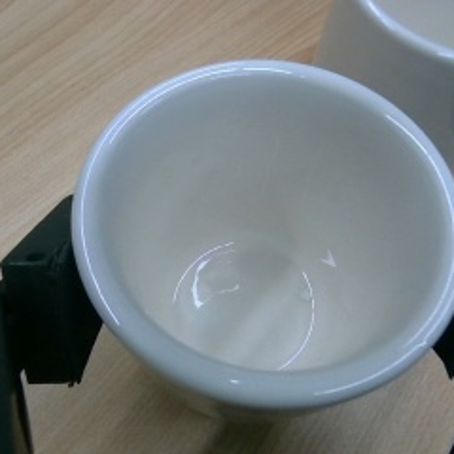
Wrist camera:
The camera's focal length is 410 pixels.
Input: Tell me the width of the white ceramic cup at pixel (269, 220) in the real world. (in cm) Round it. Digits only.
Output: 7
